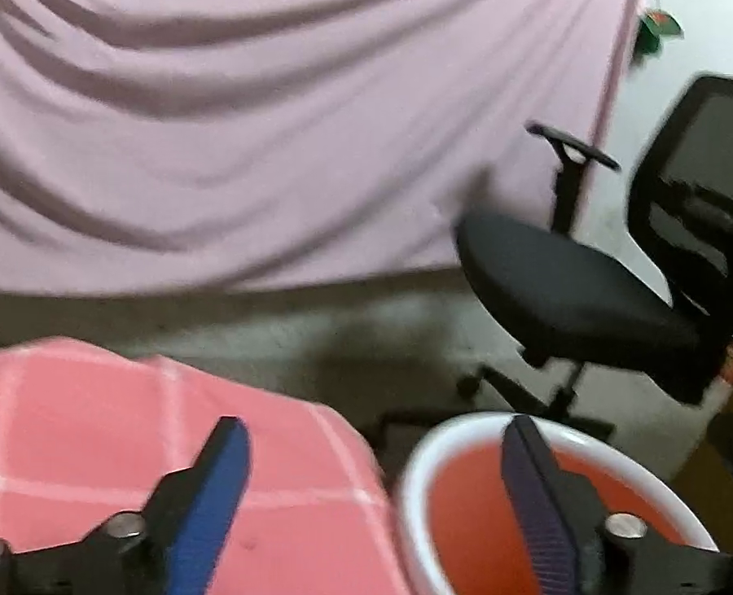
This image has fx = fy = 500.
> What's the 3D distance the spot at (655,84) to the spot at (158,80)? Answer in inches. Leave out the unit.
51.4
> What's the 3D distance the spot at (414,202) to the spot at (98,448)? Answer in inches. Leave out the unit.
35.7
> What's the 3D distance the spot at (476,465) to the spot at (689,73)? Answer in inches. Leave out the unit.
59.3
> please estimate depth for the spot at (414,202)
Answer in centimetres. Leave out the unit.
106.5
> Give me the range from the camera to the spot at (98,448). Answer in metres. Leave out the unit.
0.243
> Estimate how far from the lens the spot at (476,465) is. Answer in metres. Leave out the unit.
0.381
